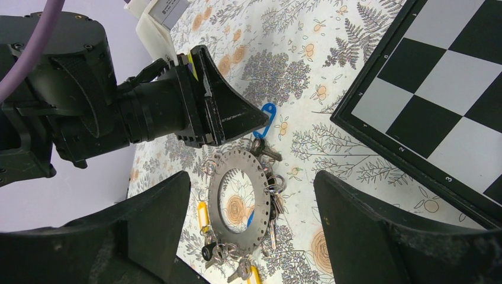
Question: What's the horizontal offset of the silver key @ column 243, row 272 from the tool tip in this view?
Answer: About 12 mm left, I think.

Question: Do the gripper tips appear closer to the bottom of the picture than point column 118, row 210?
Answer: No.

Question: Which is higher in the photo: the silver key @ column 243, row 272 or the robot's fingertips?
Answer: The robot's fingertips are higher in the photo.

